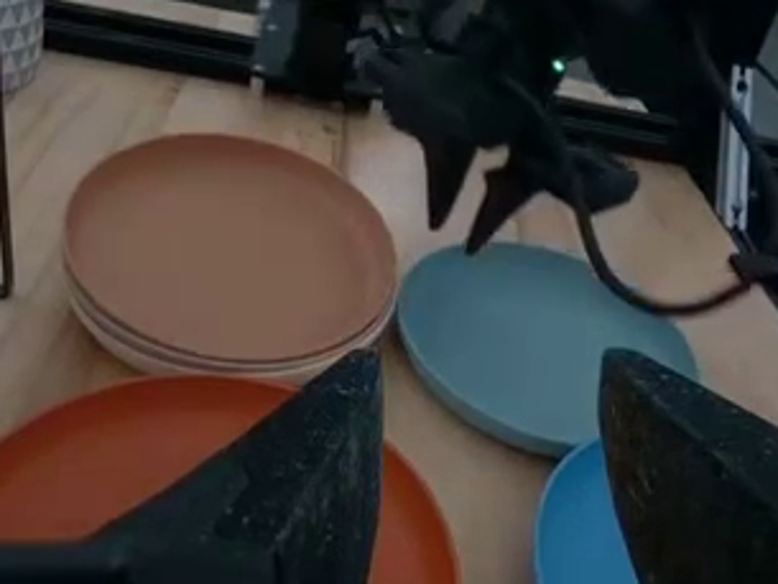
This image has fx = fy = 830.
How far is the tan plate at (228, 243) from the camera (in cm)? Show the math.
True size ≈ 18.2 cm
Edge pixels: (67, 248), (391, 248)
Size in the image = 391 − 67 = 324 px
Depth = focal length × true size / size in the image = 830 × 18.2 / 324 = 46.6 cm
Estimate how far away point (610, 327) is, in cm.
54.2
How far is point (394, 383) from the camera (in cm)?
45.4
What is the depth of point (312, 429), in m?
0.08
